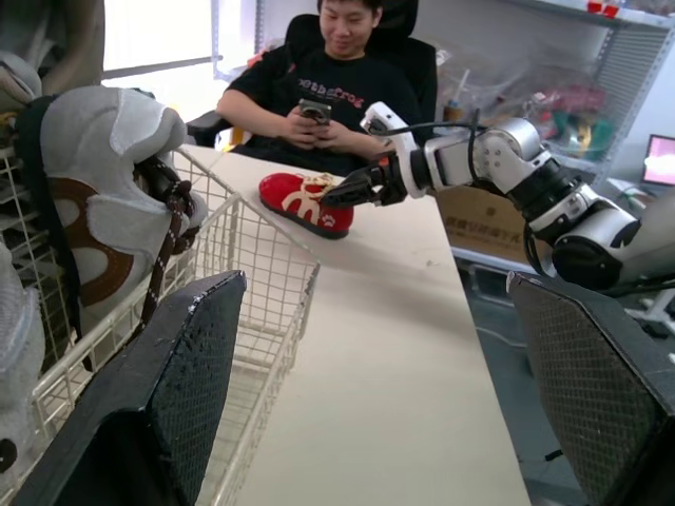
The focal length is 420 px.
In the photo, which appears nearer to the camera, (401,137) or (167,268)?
(167,268)

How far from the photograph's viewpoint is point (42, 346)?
0.452 feet

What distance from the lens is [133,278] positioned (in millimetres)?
190

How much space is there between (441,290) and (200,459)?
0.45 metres

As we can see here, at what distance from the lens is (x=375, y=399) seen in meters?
0.34

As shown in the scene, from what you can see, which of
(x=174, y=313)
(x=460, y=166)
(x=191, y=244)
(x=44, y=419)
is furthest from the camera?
(x=460, y=166)

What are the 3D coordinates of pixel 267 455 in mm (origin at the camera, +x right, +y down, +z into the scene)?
(-48, 137, 277)

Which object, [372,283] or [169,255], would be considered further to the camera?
[372,283]

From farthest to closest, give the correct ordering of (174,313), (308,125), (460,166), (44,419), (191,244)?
(308,125)
(460,166)
(191,244)
(44,419)
(174,313)

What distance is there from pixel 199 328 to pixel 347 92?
1.23 meters

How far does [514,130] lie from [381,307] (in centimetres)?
22.2

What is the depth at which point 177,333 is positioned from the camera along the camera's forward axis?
0.219ft

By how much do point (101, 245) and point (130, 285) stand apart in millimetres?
23

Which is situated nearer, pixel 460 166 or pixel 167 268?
pixel 167 268

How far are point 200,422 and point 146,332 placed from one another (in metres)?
0.02

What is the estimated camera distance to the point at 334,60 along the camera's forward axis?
1.22 meters

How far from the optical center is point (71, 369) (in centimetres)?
15.5

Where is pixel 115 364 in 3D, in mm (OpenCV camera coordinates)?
(-34, 17, 62)

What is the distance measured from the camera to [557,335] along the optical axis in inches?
3.10

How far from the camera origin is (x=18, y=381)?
12.3 centimetres

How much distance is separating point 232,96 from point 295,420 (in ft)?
3.26

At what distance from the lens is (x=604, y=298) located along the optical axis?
74 millimetres

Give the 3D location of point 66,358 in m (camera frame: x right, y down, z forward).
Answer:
(-0.099, 0.039, 0.149)
